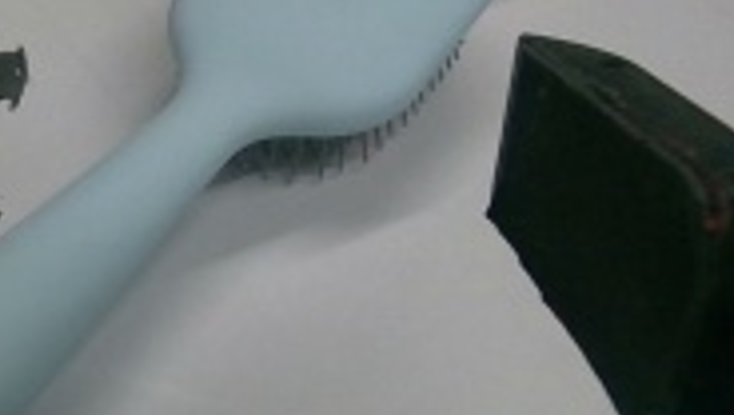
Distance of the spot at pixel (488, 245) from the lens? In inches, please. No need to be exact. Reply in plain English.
Relative to the camera, the spot at pixel (488, 245) sits at a depth of 9 in.
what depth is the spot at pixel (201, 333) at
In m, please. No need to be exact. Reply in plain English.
Relative to the camera, the spot at pixel (201, 333) sits at a depth of 0.20 m.
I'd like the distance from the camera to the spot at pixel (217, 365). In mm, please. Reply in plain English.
The spot at pixel (217, 365) sits 192 mm from the camera.
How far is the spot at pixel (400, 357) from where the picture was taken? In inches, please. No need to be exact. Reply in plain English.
The spot at pixel (400, 357) is at a depth of 8 in.
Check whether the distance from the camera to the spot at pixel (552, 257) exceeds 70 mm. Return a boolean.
true
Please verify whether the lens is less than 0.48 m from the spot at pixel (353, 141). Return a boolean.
true
